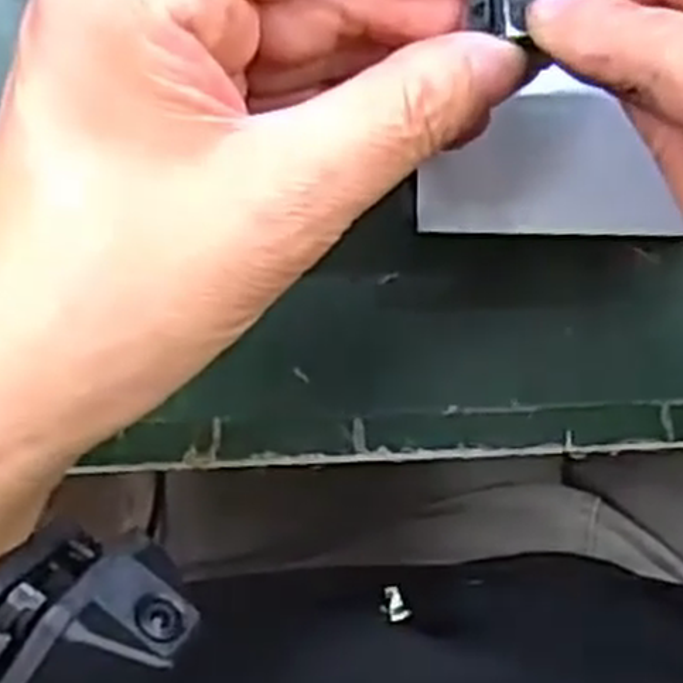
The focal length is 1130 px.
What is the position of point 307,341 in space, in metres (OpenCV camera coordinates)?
(-0.009, 0.000, 0.306)

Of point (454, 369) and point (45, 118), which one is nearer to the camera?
point (45, 118)

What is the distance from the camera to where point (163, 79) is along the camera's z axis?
196 millimetres

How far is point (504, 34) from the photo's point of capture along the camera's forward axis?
0.219 meters

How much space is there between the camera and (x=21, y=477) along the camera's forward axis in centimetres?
21.5

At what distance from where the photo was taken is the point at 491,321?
309 mm

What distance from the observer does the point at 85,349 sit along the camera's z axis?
0.199 m

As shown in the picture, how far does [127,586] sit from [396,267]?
0.111 meters

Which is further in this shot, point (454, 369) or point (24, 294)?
point (454, 369)

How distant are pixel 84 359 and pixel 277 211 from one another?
0.042 m

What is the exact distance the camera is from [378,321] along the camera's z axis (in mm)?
308

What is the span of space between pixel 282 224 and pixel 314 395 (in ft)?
0.367

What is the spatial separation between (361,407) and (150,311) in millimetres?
118

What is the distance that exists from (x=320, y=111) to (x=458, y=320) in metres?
0.113

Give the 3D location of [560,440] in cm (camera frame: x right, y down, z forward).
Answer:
(6.1, 2.7, 30.9)

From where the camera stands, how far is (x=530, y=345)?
308 millimetres

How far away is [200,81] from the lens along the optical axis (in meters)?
0.199

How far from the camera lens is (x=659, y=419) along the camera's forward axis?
309mm

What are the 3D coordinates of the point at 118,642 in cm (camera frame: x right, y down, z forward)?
(-4.7, 6.4, 24.3)
